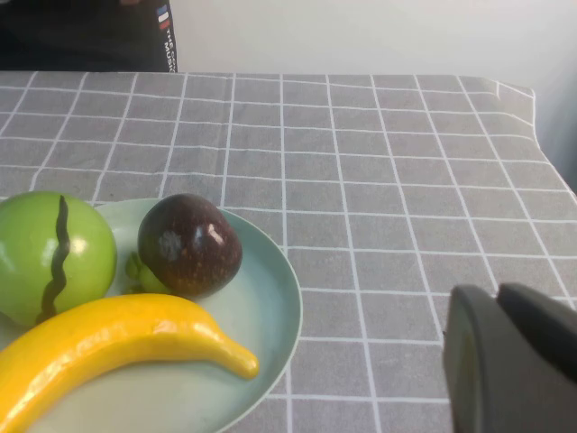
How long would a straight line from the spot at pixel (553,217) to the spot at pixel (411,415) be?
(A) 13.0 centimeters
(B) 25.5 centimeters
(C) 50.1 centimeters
(B) 25.5 centimeters

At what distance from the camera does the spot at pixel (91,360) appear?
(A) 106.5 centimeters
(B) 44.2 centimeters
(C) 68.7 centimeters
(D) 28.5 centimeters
(D) 28.5 centimeters

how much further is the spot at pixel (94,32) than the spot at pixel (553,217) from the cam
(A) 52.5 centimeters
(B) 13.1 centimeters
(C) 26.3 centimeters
(B) 13.1 centimeters

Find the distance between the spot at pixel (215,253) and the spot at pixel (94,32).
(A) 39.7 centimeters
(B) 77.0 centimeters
(A) 39.7 centimeters

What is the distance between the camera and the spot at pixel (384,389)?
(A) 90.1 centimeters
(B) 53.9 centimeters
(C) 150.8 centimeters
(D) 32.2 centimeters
(D) 32.2 centimeters

